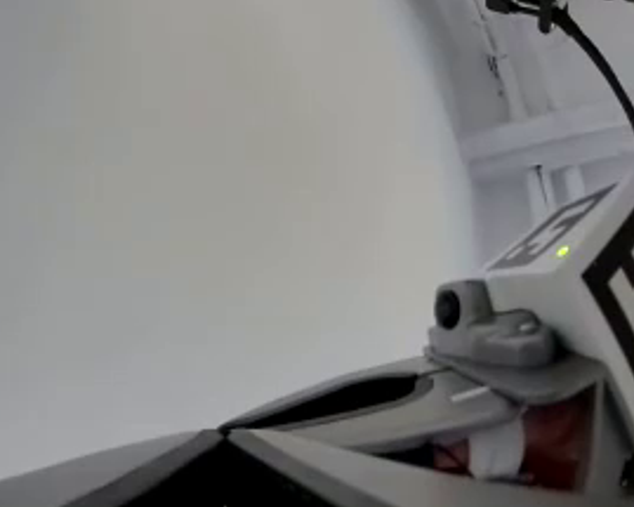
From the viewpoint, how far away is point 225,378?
44.0 centimetres

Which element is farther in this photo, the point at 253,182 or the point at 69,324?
the point at 253,182

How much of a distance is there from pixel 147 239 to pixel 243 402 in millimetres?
261

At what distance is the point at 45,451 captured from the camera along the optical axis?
24.3cm

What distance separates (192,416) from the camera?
390 millimetres

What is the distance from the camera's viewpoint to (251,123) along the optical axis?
0.533m

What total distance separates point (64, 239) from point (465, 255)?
5.133 feet

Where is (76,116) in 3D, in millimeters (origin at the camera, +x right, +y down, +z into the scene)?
(-244, -148, 299)

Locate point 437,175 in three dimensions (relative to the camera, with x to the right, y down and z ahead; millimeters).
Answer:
(457, -286, 1356)

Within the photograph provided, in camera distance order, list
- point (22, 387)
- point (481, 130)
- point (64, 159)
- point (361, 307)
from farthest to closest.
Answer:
1. point (481, 130)
2. point (361, 307)
3. point (64, 159)
4. point (22, 387)

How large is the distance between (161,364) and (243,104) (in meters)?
0.402

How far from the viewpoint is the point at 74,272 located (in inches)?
11.34

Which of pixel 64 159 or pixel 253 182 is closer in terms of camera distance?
pixel 64 159

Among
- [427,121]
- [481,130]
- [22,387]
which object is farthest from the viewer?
[481,130]

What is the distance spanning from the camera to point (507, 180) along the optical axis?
6.759 ft

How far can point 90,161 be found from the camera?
31.1 cm

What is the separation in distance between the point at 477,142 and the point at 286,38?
1.899m

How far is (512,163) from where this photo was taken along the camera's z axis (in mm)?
2013

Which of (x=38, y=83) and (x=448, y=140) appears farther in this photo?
(x=448, y=140)

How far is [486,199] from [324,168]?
5.890 feet

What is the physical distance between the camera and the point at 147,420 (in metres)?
0.339

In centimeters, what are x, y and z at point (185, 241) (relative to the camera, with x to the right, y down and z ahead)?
(-15.7, -1.4, 40.6)

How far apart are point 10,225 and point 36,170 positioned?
0.199 ft
